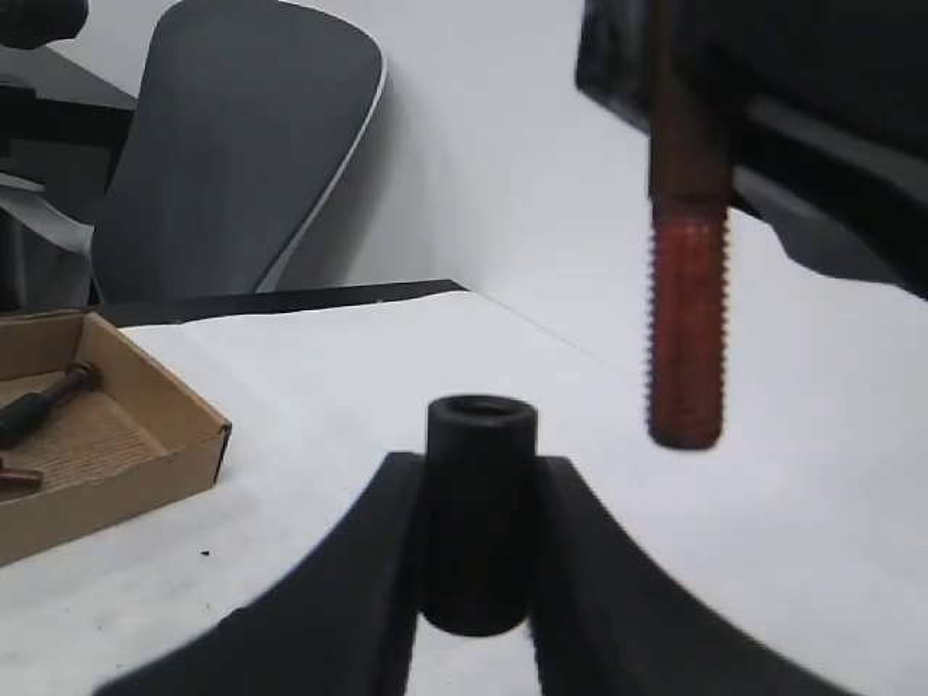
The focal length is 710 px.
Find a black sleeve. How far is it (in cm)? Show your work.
Location: (482, 524)
Opposite edges: (478, 395), (478, 637)
Span in pixels = 637 − 395 = 242 px
True span ≈ 3.6 cm
Distance = focal length × true span ÷ span in pixels = 710 × 3.6 ÷ 242 = 10.6 cm
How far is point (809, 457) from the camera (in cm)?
64.4
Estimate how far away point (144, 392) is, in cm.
44.1
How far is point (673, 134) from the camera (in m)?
0.08
